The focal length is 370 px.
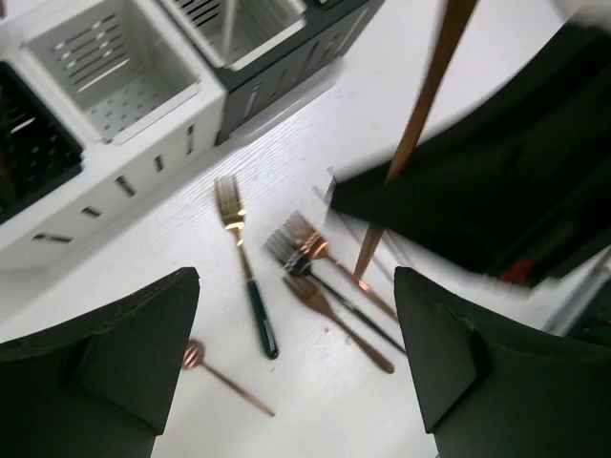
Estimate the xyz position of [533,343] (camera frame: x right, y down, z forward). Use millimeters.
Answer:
(43, 21, 72)

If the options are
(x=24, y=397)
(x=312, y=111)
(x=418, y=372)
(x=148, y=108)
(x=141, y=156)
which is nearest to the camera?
(x=24, y=397)

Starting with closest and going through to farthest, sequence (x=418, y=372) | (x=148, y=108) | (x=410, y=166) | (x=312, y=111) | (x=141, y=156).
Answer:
(x=418, y=372) < (x=410, y=166) < (x=141, y=156) < (x=148, y=108) < (x=312, y=111)

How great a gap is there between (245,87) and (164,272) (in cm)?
19.3

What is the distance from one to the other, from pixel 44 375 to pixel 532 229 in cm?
16.5

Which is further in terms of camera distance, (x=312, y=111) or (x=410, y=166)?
(x=312, y=111)

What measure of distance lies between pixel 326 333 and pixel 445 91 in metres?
0.338

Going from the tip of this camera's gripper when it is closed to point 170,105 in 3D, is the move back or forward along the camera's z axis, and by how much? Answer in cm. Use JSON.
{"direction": "forward", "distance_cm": 10.1}

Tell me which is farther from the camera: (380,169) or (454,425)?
(380,169)

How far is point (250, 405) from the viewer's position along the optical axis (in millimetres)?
377

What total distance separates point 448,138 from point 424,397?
107mm

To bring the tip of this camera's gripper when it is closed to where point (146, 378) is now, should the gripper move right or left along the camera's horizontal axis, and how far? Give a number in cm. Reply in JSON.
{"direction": "left", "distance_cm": 3.9}

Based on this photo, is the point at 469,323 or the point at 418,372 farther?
the point at 418,372

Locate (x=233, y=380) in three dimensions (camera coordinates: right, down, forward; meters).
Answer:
(-0.075, 0.147, 0.374)

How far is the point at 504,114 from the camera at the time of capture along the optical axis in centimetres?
14.9

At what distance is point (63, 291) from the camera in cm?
33.4

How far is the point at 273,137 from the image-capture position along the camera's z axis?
40.3 cm

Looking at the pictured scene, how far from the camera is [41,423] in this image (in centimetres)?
6.4

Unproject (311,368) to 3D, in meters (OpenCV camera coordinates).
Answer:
(0.004, 0.144, 0.399)

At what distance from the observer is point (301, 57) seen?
0.311 meters

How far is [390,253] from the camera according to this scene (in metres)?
0.436

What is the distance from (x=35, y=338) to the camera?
0.265 ft

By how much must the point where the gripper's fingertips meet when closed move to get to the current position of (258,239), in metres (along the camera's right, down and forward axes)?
(-0.046, -0.011, 0.241)

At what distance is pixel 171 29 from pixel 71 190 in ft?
0.416

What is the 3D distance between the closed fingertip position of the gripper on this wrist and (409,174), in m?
0.066

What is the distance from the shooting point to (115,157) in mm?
238

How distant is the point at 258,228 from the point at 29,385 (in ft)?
1.090
